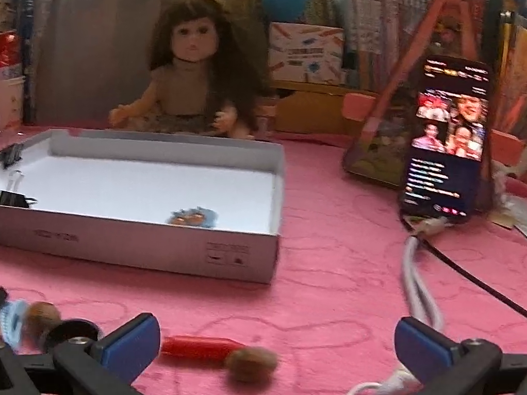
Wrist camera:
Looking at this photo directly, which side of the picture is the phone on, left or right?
right
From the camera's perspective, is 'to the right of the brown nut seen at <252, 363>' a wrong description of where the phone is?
no
